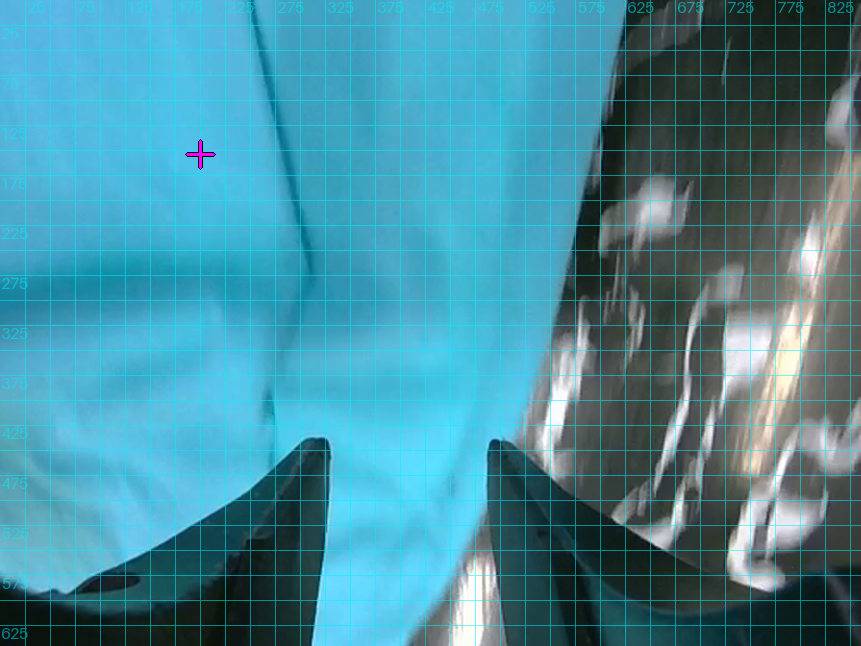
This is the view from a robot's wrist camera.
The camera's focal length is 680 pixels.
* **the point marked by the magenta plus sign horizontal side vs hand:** Left.
